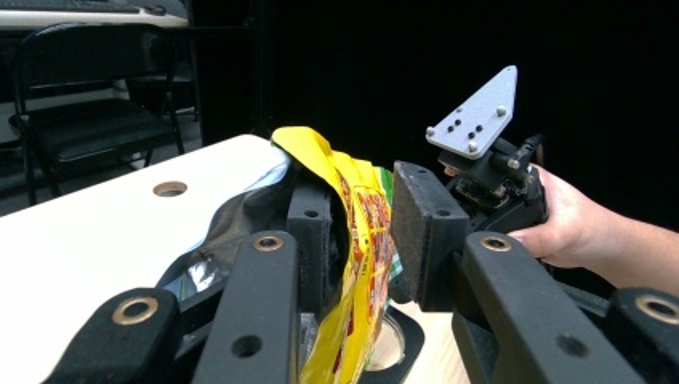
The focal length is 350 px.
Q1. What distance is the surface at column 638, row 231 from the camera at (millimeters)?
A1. 301 mm.

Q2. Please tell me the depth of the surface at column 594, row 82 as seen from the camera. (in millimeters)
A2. 772 mm.

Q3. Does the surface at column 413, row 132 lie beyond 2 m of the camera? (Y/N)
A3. N.

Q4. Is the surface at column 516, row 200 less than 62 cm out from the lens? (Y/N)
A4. Y.

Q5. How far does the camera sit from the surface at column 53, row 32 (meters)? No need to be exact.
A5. 0.91 m.

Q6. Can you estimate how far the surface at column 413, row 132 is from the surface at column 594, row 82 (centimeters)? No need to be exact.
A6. 49 cm.

